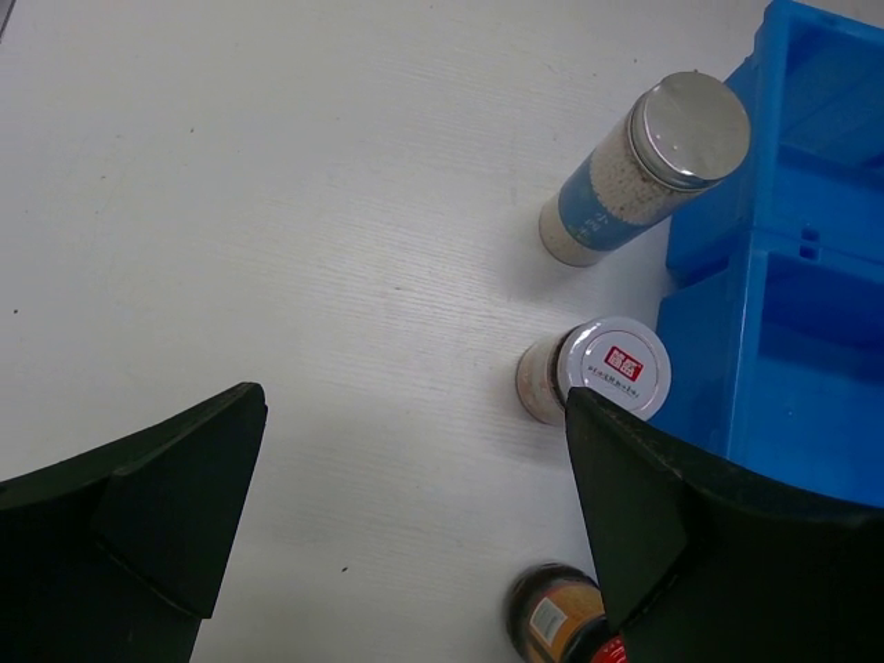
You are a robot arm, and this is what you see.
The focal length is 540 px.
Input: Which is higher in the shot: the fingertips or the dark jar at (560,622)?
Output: The fingertips
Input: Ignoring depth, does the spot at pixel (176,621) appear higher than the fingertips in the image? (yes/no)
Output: No
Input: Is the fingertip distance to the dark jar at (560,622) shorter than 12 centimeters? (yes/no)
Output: No
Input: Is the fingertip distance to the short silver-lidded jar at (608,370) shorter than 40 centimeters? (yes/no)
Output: Yes
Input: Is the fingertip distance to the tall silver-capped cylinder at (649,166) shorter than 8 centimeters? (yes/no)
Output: No
